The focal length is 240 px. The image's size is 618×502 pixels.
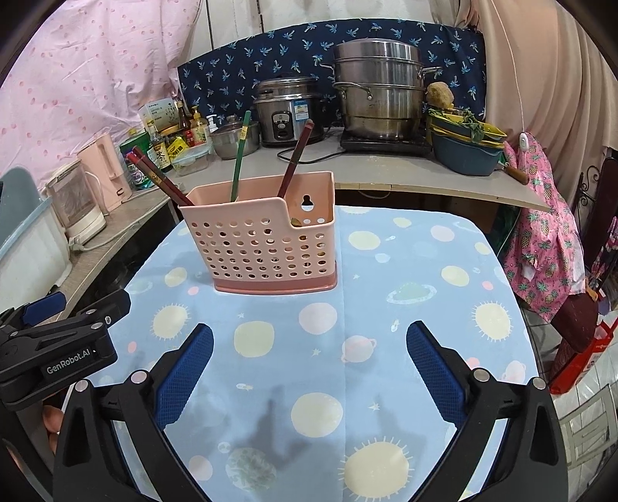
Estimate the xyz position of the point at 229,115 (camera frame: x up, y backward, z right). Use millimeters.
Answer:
(741, -1020, -419)

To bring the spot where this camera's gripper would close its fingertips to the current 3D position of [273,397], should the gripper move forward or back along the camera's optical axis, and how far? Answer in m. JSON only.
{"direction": "forward", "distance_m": 0.090}

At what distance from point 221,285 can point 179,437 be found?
0.744 ft

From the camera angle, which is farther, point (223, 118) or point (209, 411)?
point (223, 118)

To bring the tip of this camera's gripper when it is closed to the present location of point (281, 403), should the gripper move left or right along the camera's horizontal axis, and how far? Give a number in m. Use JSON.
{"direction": "left", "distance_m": 0.031}

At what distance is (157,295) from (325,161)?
1.785 feet

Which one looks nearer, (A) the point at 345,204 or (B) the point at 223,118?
(A) the point at 345,204

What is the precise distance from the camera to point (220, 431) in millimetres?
189

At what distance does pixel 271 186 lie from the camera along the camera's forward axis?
293 mm

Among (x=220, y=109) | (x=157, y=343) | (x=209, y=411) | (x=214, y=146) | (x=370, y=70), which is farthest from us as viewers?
(x=220, y=109)

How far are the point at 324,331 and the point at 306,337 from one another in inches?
0.91

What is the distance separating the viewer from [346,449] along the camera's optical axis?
0.17m

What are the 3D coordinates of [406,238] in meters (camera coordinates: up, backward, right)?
(0.036, -0.394, 0.167)

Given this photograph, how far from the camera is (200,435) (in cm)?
18.3

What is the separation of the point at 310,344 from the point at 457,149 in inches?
23.09

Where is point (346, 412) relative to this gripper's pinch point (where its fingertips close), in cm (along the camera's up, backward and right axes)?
(-11.6, -7.3, 3.5)

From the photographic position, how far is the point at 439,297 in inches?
11.56

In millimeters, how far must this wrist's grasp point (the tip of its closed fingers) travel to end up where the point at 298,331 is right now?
160

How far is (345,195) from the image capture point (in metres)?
0.55

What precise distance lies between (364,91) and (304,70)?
461 mm

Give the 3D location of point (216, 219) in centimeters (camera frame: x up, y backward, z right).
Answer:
(4.5, -25.6, -10.7)

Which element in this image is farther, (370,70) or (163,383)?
(370,70)

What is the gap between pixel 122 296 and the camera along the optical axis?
0.421 ft

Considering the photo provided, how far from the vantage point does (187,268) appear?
0.38m

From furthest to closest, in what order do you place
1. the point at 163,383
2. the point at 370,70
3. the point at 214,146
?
the point at 214,146, the point at 370,70, the point at 163,383

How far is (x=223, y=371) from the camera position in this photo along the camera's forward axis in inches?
9.60

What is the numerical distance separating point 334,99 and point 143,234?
91.6 cm
